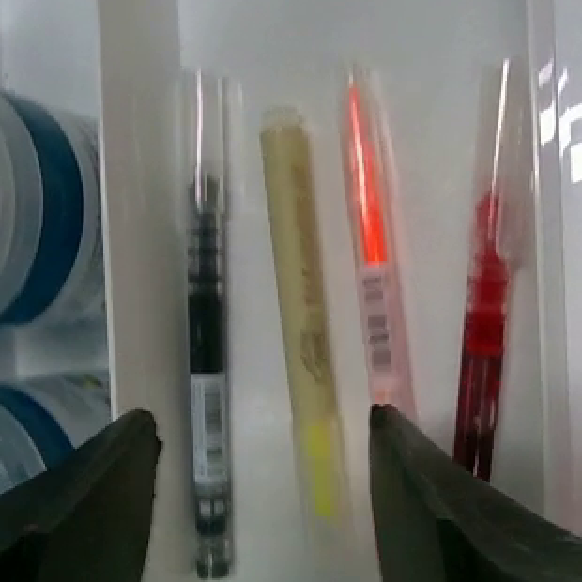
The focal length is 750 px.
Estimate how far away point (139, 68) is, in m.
0.195
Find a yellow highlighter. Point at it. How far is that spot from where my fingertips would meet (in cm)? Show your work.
Where the fingertips would meet: at (263, 422), depth ≈ 14.9 cm
Yellow highlighter: at (282, 134), depth ≈ 19.5 cm
Ahead = object depth - fingertip depth = 19.5 - 14.9 = 4.6 cm
Right of the fingertips ≈ 0.3 cm
Down from the fingertips ≈ -7.0 cm
Distance = √(ahead² + right² + down²) = √(4.6² + 0.3² + (-7.0)²) = 8.4 cm
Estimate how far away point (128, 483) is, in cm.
10.2
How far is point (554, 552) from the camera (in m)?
0.076
